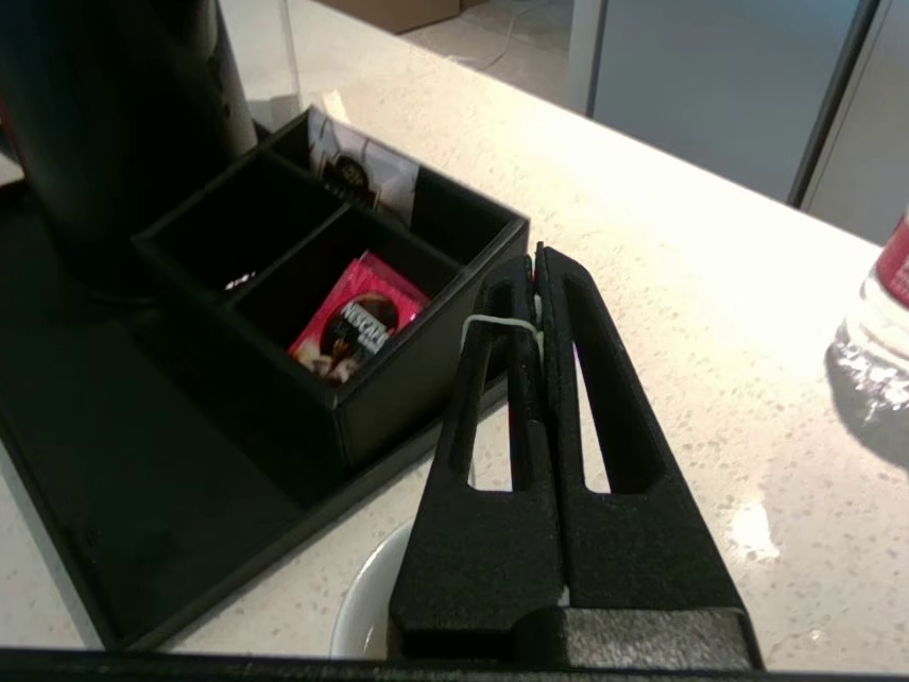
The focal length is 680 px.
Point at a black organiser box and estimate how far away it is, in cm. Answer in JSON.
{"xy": [252, 248], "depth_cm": 40.0}
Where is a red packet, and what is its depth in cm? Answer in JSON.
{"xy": [375, 301], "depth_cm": 32.8}
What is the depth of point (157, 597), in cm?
27.2
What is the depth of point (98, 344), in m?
0.381
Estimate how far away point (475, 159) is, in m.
0.526
